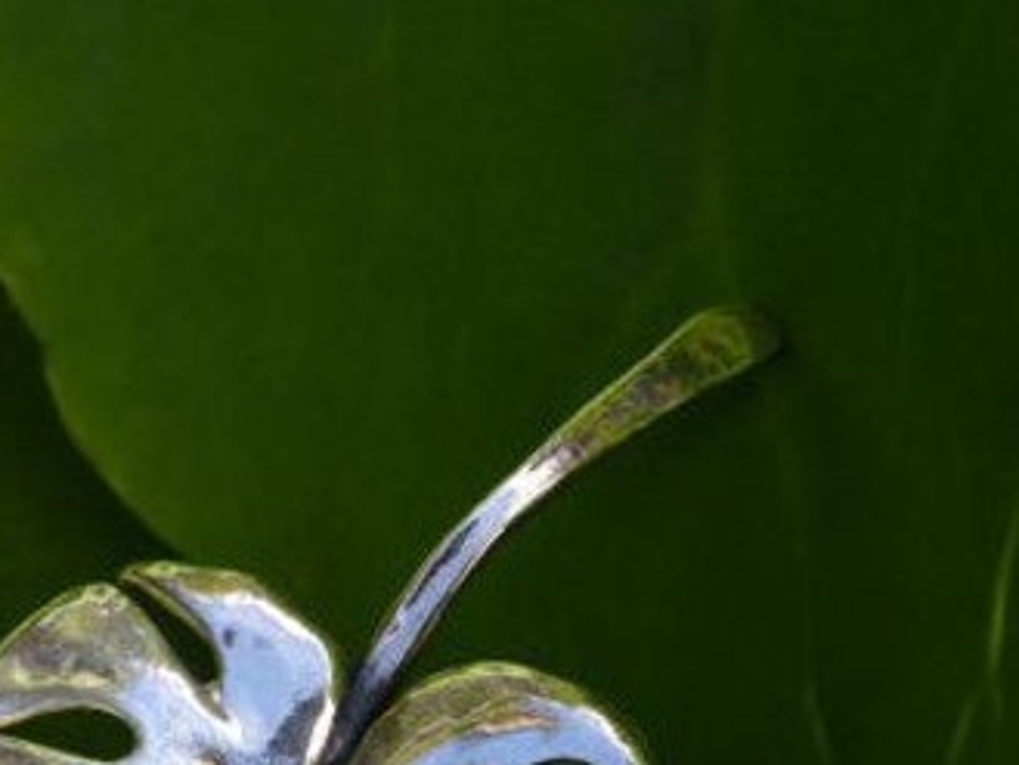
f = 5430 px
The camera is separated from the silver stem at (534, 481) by 22.8 centimeters.
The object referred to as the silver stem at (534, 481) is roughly 2.6 centimeters long.
